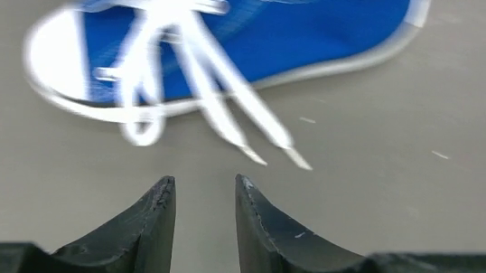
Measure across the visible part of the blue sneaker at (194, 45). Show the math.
Real span ≈ 25.0 cm
Opposite edges: (26, 45), (406, 45)
Span in the image = 406 - 26 = 380 px
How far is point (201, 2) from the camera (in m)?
0.184
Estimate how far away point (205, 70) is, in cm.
20.9
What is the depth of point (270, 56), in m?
0.200
